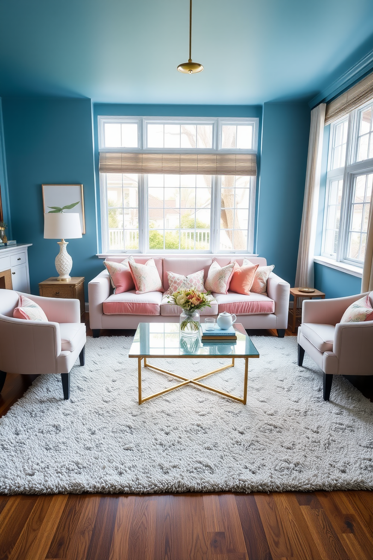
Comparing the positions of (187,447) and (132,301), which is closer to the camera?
(187,447)

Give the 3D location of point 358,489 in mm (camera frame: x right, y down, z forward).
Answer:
(922, 1122, 1871)

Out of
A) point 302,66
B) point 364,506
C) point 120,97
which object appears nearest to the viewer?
point 364,506

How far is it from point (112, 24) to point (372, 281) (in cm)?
318

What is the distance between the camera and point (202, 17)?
270cm

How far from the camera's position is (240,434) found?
89.4 inches

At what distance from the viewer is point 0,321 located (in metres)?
2.53

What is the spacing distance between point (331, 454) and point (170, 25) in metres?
3.35

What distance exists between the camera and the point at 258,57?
3.40 m

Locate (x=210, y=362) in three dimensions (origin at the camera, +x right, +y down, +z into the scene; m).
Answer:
(0.23, 0.78, 3.31)

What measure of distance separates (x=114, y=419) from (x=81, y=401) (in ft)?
1.27

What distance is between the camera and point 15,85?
4.15 metres

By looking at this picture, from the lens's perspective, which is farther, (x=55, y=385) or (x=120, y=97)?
(x=120, y=97)

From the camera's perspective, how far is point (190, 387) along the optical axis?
288 centimetres

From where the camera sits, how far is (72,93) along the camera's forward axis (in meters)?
4.45

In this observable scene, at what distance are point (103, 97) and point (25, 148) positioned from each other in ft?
4.19

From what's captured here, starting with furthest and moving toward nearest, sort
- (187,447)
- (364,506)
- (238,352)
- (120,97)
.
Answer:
(120,97)
(238,352)
(187,447)
(364,506)

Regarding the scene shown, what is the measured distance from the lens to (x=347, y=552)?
4.99 feet

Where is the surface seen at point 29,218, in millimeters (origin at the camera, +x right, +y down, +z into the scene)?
(-2197, -866, 4883)

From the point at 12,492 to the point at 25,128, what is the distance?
4446mm

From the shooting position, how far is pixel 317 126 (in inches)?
177

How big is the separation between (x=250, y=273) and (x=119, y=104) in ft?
9.71

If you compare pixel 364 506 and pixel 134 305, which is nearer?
pixel 364 506
